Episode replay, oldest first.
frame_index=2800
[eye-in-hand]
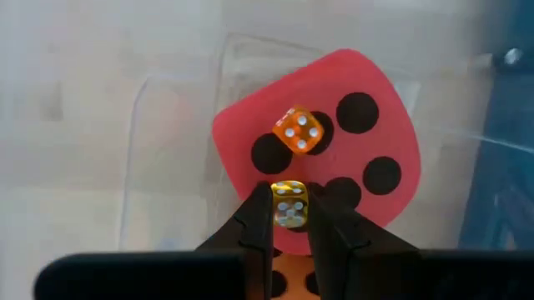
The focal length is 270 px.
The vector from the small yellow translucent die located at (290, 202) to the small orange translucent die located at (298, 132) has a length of 28 mm.
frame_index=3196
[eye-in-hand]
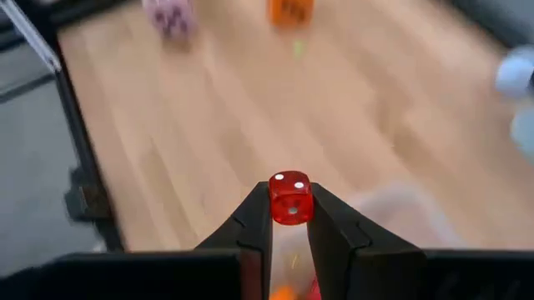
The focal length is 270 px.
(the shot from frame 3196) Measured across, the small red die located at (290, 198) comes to 14 mm.
